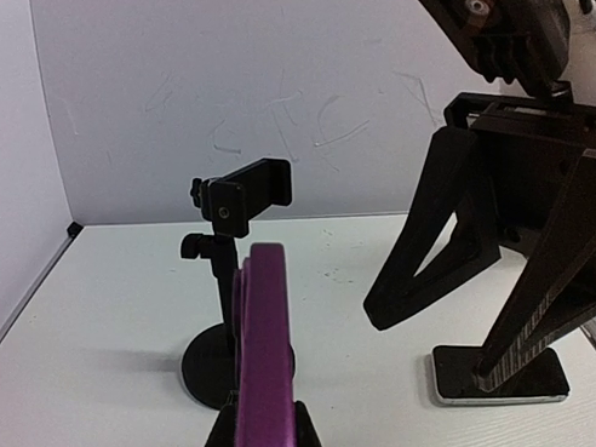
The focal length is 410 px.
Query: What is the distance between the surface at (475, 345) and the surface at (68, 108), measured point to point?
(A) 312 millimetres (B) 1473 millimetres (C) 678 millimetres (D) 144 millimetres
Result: (C) 678 millimetres
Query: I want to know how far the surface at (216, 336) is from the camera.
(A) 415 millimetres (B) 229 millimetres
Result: (A) 415 millimetres
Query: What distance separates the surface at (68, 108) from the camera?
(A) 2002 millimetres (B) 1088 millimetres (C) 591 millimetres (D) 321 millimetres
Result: (C) 591 millimetres
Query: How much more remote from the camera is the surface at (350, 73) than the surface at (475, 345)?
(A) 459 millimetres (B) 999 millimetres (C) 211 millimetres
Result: (C) 211 millimetres
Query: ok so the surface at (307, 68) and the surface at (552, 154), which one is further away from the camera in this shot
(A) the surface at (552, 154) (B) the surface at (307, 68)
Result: (B) the surface at (307, 68)
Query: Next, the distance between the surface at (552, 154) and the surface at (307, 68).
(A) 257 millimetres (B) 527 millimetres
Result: (B) 527 millimetres
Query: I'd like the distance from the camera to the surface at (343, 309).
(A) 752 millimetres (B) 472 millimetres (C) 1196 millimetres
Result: (B) 472 millimetres
